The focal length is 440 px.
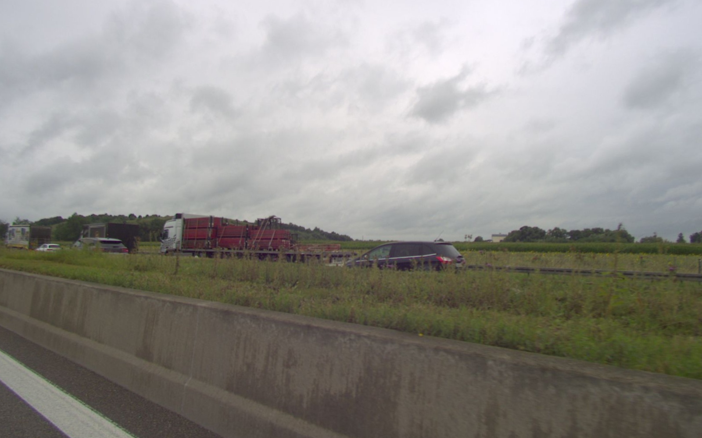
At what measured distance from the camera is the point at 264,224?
84.3 feet

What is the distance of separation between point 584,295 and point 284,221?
2246cm

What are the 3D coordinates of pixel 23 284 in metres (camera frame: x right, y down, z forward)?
(-5.28, 1.02, 6.79)

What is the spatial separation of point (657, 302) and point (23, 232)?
237 feet

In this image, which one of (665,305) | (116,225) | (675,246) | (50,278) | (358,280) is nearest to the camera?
(665,305)

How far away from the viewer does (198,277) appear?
6581 mm

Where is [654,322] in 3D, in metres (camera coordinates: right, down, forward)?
(2.10, 0.70, 3.11)

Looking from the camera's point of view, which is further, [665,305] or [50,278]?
[50,278]

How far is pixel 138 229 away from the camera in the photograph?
28470mm

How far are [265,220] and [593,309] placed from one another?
23.5 meters

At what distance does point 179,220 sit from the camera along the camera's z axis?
30308mm

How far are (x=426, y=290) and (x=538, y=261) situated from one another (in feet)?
4.92

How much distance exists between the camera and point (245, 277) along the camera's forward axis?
21.4ft

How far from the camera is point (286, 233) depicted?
23.8m

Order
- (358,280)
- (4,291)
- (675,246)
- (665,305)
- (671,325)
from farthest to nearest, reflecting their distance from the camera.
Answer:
(675,246), (4,291), (358,280), (665,305), (671,325)

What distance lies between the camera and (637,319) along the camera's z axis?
10.7 feet

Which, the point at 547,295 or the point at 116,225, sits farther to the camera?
the point at 116,225

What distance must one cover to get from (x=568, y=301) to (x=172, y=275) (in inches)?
226

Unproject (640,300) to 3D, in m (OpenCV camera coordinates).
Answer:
(2.27, 0.63, 3.54)

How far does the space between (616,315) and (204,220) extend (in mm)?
27493

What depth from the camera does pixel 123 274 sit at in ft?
23.5

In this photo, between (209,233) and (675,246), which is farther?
(675,246)

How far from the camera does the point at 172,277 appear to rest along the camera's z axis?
21.2 feet
